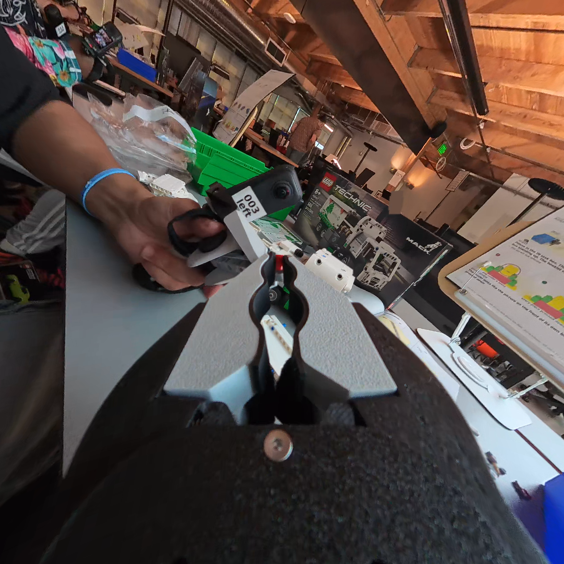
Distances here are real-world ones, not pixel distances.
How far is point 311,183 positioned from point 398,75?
4.929 metres

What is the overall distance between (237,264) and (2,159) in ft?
2.809

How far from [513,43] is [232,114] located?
14.939 feet

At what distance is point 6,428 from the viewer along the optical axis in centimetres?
25.4

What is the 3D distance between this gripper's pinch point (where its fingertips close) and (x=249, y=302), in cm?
6.3

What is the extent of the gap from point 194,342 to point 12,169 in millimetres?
1080

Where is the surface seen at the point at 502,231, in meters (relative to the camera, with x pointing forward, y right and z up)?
(0.505, 0.470, 0.108)

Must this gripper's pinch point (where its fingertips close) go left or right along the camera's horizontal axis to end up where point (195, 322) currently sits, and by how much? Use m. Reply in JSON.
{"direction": "left", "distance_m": 0.031}

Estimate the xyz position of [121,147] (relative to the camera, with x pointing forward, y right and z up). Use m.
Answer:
(0.456, -0.310, 0.260)

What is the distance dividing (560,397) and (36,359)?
176.48 inches

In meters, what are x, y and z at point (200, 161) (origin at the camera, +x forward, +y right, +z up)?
(0.570, -0.196, 0.290)

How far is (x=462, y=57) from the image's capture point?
10.862 ft

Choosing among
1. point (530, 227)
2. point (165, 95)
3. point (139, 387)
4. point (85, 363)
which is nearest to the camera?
point (139, 387)

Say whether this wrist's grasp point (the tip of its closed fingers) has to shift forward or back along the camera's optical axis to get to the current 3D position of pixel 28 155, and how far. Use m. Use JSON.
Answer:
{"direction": "forward", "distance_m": 0.131}

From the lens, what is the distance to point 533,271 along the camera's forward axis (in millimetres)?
440

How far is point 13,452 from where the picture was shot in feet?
0.854

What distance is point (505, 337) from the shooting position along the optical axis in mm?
408

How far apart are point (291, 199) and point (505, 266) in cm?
47.1

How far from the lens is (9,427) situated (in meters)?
0.258

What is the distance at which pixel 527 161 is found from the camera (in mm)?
4810

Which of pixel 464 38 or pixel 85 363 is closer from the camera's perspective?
pixel 85 363

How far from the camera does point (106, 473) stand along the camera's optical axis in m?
0.049

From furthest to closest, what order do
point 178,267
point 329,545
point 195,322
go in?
point 178,267 → point 195,322 → point 329,545

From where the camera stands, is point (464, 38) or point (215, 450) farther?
point (464, 38)

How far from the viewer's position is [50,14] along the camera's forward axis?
2.330ft

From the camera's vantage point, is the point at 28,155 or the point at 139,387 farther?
the point at 28,155

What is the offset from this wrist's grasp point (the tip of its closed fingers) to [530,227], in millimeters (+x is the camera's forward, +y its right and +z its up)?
(330, 508, 95)
